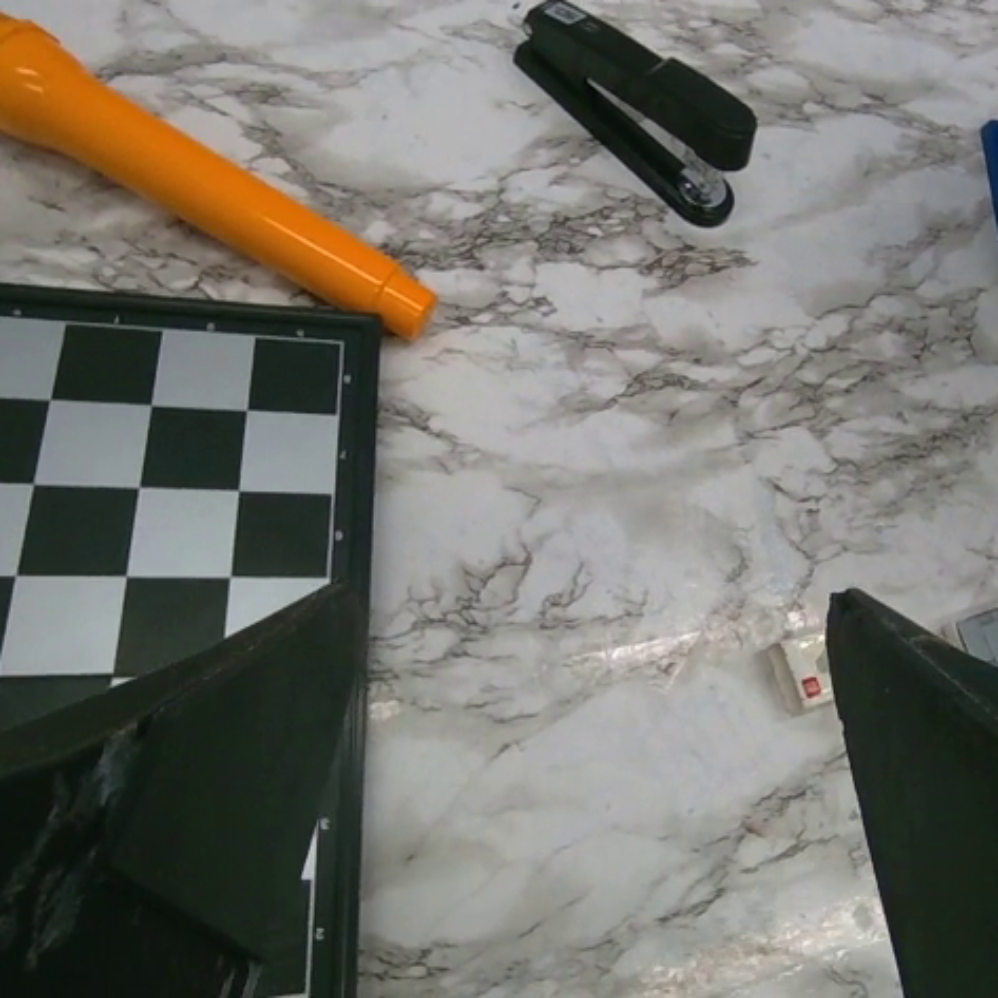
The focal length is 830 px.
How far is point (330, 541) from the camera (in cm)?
32.8
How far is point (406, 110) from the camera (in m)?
0.439
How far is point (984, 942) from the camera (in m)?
0.084
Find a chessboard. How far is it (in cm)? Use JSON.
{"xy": [159, 458], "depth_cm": 32.2}
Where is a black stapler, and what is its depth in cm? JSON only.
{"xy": [659, 117], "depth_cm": 43.1}
